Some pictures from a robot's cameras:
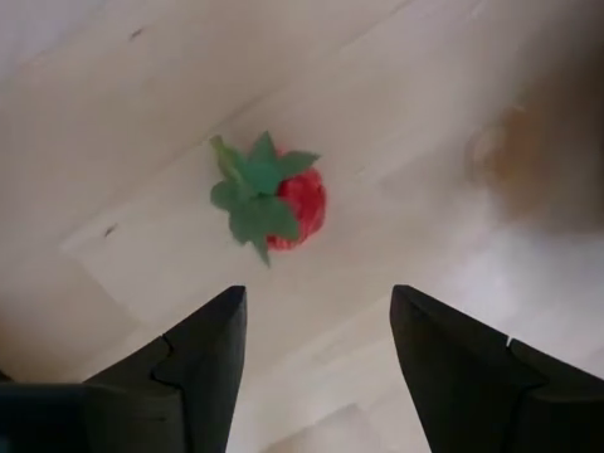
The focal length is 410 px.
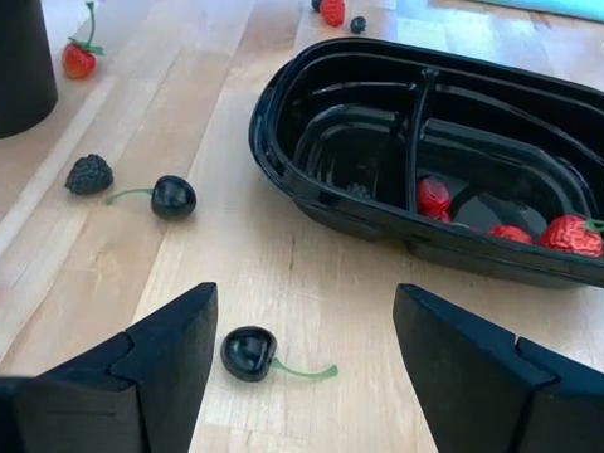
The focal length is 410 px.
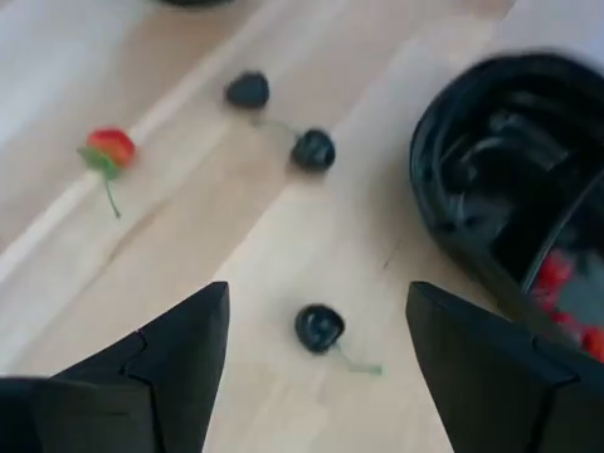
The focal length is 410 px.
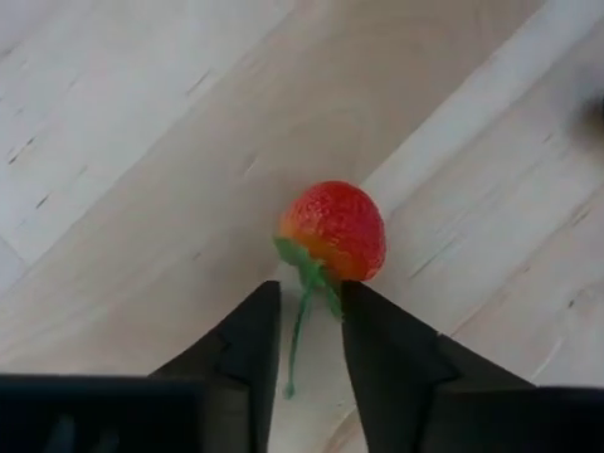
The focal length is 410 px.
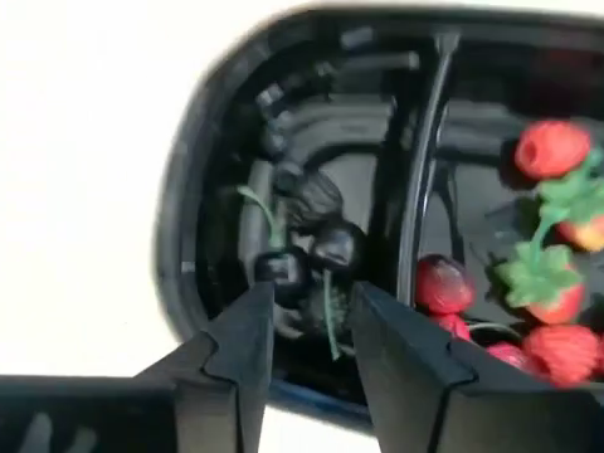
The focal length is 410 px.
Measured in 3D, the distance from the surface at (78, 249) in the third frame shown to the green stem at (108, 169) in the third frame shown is 0.05 m.
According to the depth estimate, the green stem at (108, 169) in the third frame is 0.22 m from the camera.
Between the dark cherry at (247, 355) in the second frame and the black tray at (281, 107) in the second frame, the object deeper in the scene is the black tray.
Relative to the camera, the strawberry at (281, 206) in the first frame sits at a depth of 0.11 m.
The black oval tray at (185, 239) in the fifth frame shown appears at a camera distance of 0.14 m.
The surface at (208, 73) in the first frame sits 0.12 m from the camera.
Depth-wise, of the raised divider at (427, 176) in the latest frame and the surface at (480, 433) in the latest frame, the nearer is the surface at (480, 433) in the latest frame.
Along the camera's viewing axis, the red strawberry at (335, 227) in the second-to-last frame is 0.09 m out.
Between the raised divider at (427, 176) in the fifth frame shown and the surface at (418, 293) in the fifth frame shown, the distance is 0.05 m.
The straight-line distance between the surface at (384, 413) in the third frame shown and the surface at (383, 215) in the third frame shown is 0.11 m.
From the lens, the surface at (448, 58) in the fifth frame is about 0.16 m away.
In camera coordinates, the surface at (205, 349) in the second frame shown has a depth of 0.09 m.
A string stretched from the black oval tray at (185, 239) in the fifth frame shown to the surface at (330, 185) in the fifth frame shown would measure 0.07 m.
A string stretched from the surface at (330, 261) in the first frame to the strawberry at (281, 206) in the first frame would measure 0.06 m.
